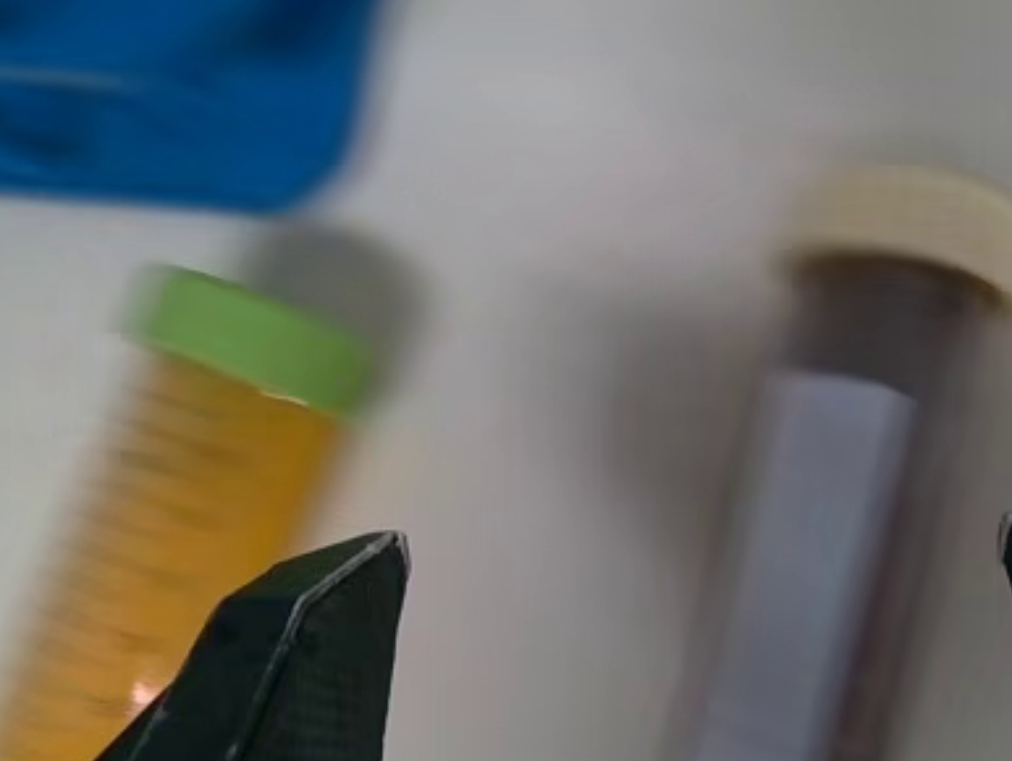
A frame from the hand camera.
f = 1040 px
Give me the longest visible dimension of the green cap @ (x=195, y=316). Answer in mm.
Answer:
Around 35 mm, longest side.
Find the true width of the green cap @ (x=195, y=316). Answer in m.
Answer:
Best guess: 0.012 m.
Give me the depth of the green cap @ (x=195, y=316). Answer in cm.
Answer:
14.6 cm.
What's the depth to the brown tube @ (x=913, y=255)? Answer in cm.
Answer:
The depth is 13.1 cm.
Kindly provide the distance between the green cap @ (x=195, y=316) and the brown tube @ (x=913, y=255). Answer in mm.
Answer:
I get 98 mm.
